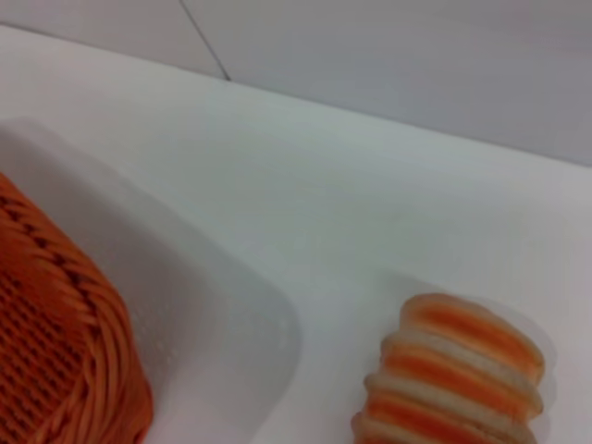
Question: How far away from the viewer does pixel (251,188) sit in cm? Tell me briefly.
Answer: The distance from the camera to pixel (251,188) is 27.0 centimeters.

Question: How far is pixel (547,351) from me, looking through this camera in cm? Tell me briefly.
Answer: The distance between the lens and pixel (547,351) is 20.6 centimeters.

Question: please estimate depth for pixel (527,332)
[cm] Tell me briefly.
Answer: Pixel (527,332) is at a depth of 21.1 centimeters.

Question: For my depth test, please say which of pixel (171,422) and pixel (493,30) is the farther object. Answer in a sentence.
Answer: Looking at pixel (171,422) and pixel (493,30), the one further back is pixel (171,422).

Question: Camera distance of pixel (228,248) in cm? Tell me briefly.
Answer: The scene depth at pixel (228,248) is 25.7 centimeters.

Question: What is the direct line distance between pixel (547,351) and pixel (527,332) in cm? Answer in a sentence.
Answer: Measured in 3D, the distance from pixel (547,351) to pixel (527,332) is 0.9 centimeters.

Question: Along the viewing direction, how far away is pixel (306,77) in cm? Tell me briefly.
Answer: Along the camera's viewing axis, pixel (306,77) is 27.3 centimeters out.

